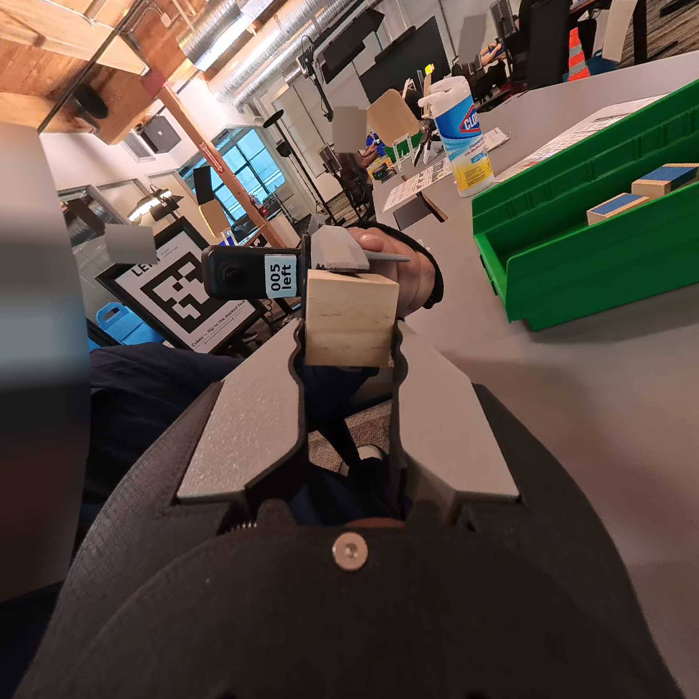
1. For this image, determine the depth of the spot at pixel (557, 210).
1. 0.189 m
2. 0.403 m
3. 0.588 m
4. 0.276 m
2
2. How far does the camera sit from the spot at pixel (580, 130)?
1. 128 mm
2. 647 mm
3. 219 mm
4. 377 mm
2
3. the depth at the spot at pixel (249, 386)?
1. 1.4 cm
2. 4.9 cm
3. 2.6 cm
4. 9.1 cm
4
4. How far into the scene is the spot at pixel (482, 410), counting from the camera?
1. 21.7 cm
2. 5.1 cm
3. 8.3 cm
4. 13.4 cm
3
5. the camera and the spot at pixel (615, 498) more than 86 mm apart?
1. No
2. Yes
2
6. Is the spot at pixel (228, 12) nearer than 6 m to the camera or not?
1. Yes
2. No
1
